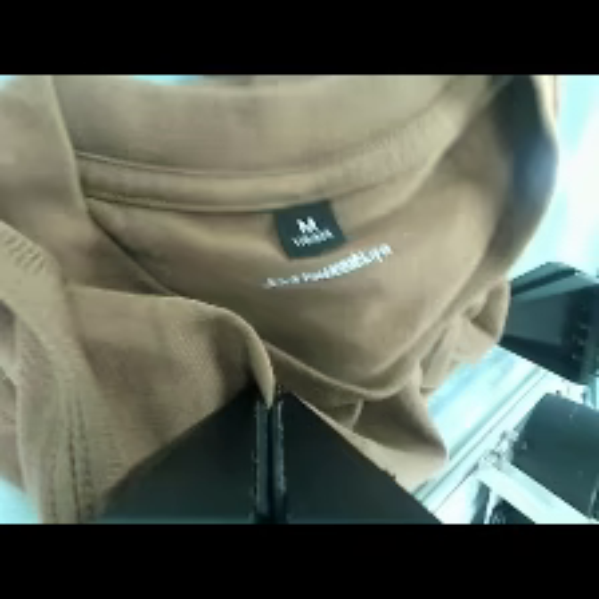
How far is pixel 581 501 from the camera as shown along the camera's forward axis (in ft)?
1.640

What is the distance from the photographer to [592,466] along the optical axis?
506mm

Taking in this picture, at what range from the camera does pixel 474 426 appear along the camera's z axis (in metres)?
0.498

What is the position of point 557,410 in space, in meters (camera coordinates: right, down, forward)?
(0.243, 0.088, 0.560)

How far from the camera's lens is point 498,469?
0.534 m

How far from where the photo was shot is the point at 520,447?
554 mm

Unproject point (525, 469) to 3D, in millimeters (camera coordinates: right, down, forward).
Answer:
(207, 134, 540)

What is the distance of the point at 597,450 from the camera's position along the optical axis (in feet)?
1.679

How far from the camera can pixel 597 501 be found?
50.1 centimetres

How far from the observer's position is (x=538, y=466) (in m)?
0.532

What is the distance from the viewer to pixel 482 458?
534 millimetres
